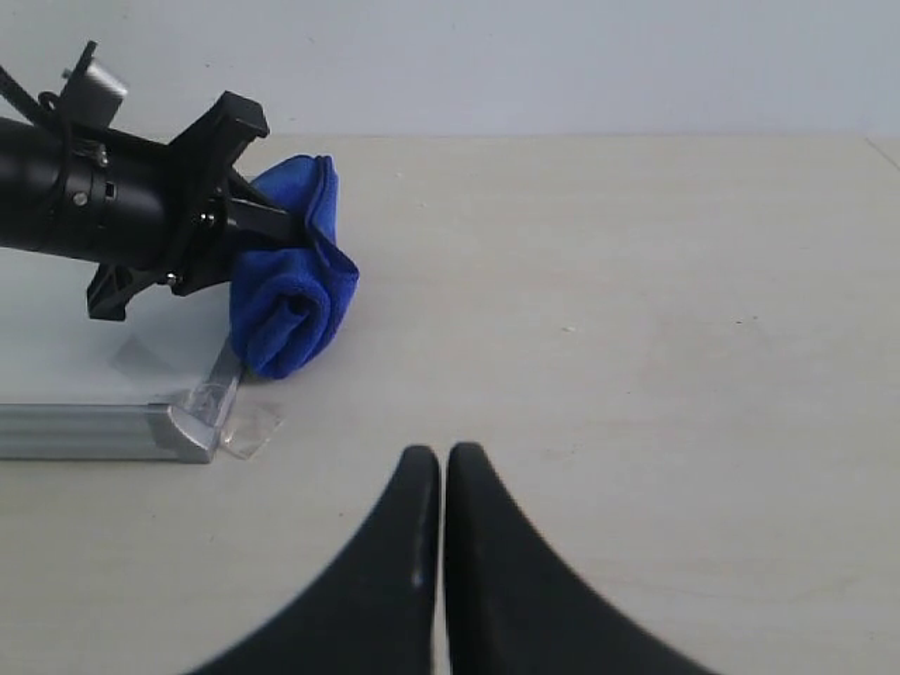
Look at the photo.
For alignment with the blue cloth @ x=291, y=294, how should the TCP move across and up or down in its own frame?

77 millimetres to the left, then 45 millimetres down

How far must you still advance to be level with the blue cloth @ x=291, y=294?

236 millimetres

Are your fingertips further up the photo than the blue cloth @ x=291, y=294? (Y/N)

N

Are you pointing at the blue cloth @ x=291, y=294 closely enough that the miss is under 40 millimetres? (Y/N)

N

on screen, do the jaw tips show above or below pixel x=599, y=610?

above

